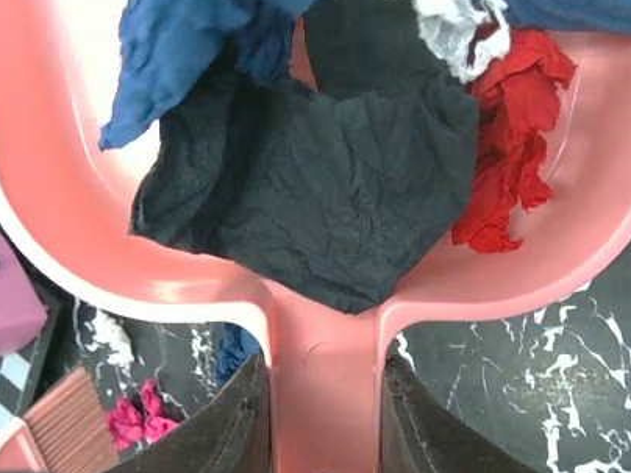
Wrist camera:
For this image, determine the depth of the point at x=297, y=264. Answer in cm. 12.2 cm
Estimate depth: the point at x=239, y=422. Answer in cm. 9.6 cm
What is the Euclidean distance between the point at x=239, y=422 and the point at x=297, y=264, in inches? 1.4 in
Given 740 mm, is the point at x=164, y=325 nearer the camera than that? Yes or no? yes
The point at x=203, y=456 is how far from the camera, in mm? 82 mm
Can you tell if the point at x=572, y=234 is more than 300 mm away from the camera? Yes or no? no
